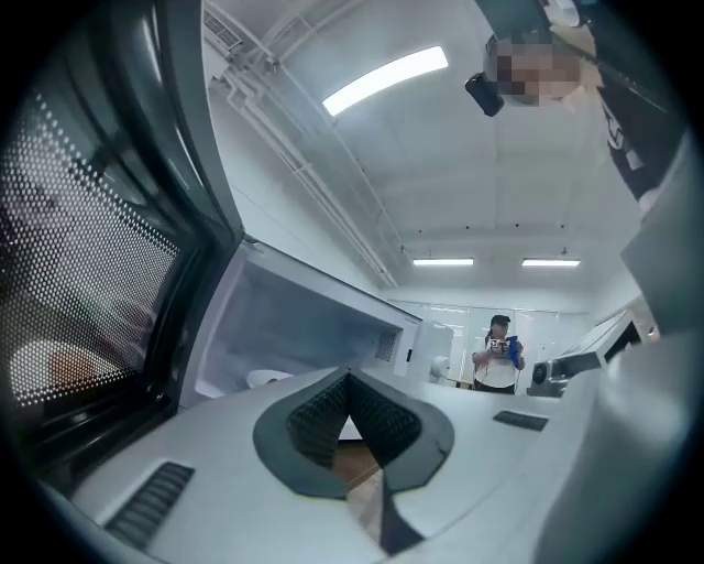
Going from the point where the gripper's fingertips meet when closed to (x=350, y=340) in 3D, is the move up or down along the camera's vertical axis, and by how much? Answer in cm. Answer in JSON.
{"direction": "down", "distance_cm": 10.2}

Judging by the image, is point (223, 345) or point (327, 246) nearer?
point (223, 345)

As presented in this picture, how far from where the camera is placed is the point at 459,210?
9.385ft

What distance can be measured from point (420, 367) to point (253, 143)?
309.4cm

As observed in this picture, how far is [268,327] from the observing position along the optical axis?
41.4 cm

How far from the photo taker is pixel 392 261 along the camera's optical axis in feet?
14.853

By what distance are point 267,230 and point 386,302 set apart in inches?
95.49

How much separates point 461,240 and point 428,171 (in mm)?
1732

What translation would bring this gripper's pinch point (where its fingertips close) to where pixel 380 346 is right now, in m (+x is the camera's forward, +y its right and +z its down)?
(0.215, 0.048, 0.078)

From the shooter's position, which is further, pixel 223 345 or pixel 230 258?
pixel 223 345

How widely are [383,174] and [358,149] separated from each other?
25.59 inches

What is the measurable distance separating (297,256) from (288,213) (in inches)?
27.86

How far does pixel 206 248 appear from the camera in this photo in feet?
0.404

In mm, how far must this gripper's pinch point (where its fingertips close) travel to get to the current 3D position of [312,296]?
154

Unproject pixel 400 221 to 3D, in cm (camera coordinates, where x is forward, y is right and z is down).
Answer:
(362.1, 111.4, -139.2)

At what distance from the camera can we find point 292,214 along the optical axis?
2.483 metres

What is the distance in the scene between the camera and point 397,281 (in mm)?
4677

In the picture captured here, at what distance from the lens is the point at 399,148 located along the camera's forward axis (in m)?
2.214

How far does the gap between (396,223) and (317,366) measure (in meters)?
3.792

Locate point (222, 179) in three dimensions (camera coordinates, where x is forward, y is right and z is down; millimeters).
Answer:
(93, -96, -77)

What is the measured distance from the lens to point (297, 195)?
2527 millimetres

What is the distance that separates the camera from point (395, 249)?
4.189 meters

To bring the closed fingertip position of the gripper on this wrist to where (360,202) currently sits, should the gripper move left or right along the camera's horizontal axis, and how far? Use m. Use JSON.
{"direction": "right", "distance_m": 0.135}

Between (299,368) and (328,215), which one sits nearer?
(299,368)

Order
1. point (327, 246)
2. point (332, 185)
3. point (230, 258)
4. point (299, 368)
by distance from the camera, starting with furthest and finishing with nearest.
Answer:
point (327, 246)
point (332, 185)
point (299, 368)
point (230, 258)

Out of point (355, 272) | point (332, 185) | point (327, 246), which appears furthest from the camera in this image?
point (355, 272)

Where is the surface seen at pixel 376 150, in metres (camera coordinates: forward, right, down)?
(2.352, 0.406, -2.222)
